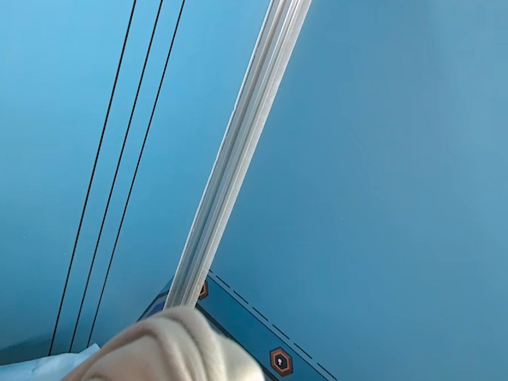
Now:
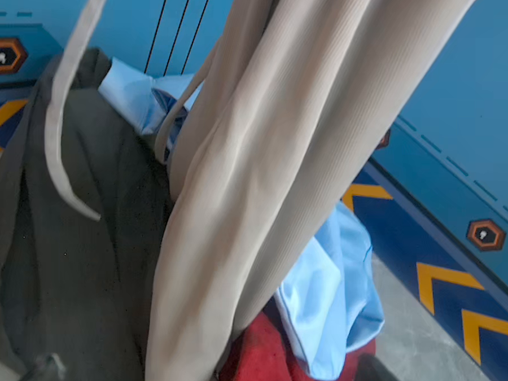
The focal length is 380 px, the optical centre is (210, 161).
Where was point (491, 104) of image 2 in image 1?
[363, 336]
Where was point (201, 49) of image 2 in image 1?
[108, 309]
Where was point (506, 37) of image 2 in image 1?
[358, 281]
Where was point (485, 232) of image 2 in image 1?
out of view
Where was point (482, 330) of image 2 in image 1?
out of view
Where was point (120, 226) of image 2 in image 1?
out of view
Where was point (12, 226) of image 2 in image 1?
out of view
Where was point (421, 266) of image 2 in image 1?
out of view
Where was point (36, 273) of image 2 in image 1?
out of view
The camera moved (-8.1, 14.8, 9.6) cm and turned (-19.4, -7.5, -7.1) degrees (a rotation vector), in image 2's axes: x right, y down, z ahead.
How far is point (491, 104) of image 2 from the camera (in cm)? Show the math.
Same point in image 1: (363, 336)
Lens distortion: small, but non-square pixels can throw off triangulation
Depth ≈ 49.4 cm
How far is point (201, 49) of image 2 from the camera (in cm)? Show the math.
Same point in image 1: (108, 309)
Lens distortion: small, but non-square pixels can throw off triangulation
Depth ≈ 58.4 cm
